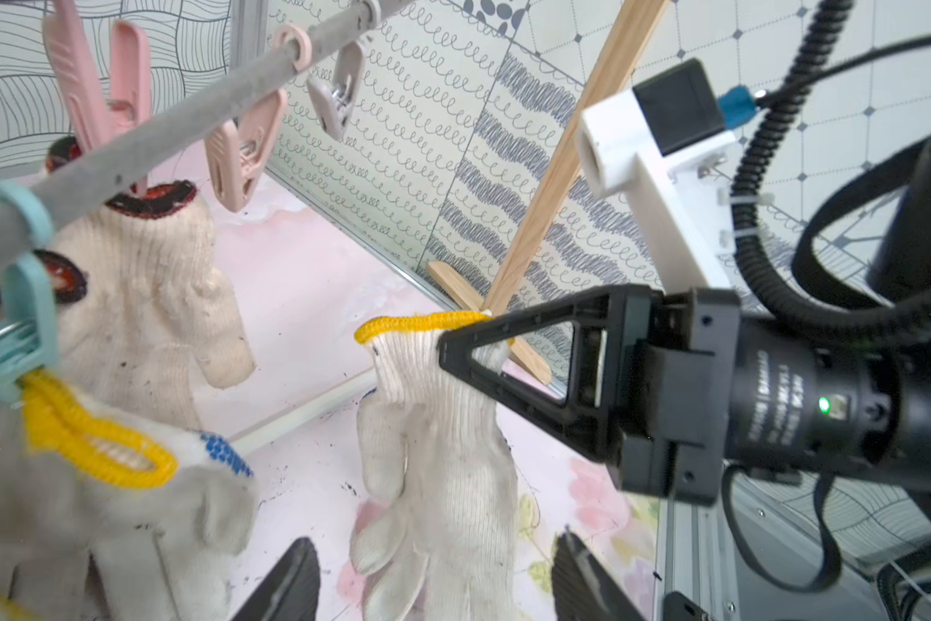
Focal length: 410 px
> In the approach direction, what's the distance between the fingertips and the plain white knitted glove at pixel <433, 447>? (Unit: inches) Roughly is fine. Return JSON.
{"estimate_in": 4}
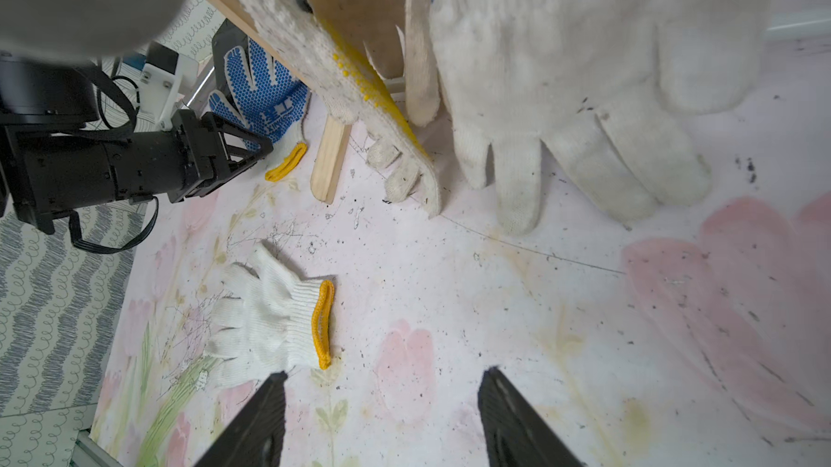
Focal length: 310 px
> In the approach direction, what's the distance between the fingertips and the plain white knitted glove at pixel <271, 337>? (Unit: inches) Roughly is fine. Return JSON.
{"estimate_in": 6}
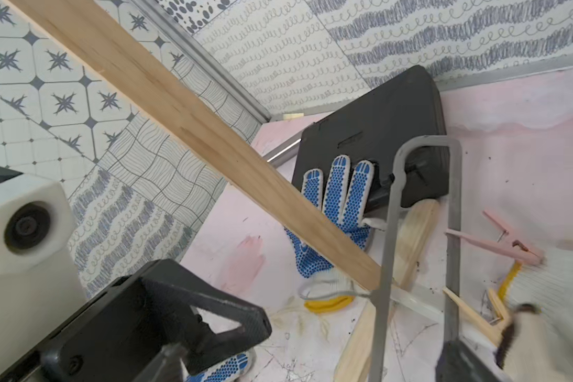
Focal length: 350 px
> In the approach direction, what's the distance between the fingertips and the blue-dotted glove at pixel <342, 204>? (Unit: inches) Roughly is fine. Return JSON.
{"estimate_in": 13}
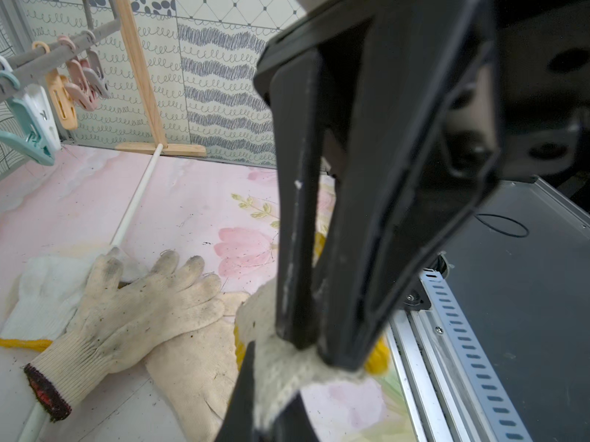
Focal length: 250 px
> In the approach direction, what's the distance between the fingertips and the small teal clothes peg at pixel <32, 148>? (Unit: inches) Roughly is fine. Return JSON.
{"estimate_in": 6}
